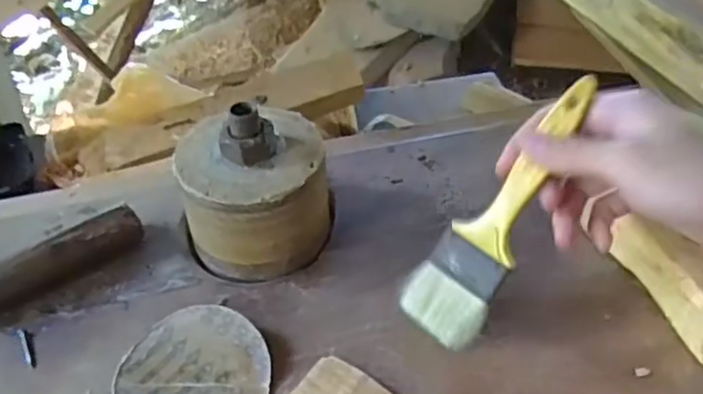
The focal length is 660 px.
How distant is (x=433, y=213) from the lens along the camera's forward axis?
1.635 ft

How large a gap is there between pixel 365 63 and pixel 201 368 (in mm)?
1313

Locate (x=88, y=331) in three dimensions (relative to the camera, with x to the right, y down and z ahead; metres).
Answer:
(-0.171, 0.088, 0.430)

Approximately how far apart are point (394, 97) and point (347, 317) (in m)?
0.405

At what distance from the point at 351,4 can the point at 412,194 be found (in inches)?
51.54

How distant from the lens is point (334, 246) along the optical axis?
0.476 m

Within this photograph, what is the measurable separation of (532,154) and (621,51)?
328mm

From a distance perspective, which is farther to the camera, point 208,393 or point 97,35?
point 97,35

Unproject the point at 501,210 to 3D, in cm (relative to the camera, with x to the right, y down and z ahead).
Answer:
(9.0, 0.8, 39.8)

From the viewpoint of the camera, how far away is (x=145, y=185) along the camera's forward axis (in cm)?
56.1

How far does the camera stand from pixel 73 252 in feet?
1.473

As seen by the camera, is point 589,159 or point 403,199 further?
point 403,199

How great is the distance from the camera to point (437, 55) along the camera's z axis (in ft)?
5.540

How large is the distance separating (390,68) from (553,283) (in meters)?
1.279

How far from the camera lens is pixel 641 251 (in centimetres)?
42.6

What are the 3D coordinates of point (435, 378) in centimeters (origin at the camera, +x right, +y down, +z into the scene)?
(5.1, 11.0, 40.1)

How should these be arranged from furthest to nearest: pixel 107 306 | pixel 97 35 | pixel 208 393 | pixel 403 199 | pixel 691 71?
pixel 97 35, pixel 691 71, pixel 403 199, pixel 107 306, pixel 208 393

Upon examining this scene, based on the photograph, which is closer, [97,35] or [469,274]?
[469,274]

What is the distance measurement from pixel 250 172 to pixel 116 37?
2.122 metres

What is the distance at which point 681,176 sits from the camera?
32.5 centimetres

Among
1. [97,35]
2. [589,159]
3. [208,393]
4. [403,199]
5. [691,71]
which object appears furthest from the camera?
[97,35]

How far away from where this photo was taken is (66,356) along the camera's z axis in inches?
16.40

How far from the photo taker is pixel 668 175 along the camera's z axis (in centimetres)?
32.7
